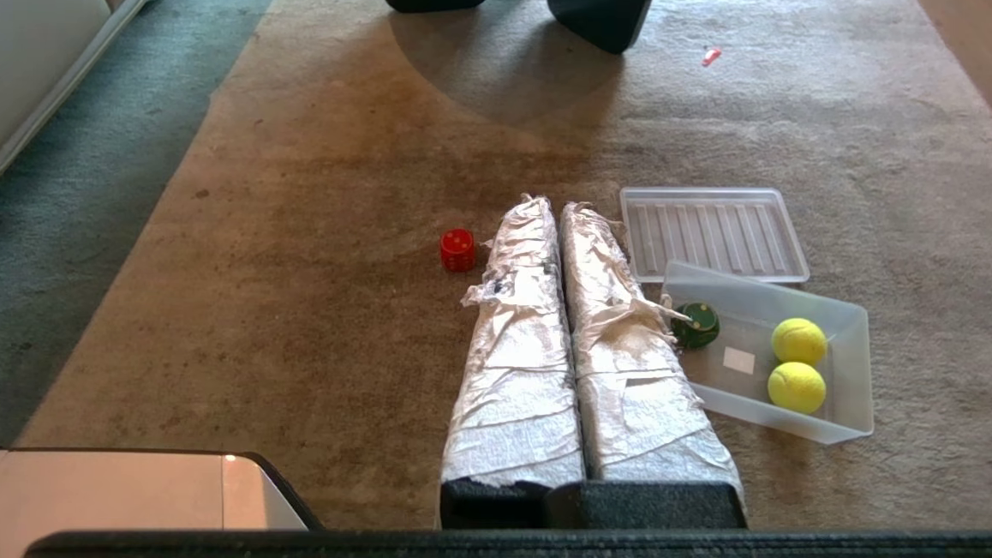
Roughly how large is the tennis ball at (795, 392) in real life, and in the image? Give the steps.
Actual size ≈ 5.9 cm
Edge pixels: (790, 409), (804, 363)
Size in the image = √((804 - 790)² + (409 - 363)²) = 48 px
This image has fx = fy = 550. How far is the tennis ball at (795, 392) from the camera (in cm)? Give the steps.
Distance from the camera = focal length · actual size / size in the image = 550 · 5.9 / 48 = 67.6 cm
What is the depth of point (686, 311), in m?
0.739
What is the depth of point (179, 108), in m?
1.065
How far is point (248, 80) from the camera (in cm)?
111.2
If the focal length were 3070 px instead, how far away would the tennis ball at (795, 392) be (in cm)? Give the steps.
Distance from the camera = focal length · actual size / size in the image = 3070 · 5.9 / 48 = 377.4 cm
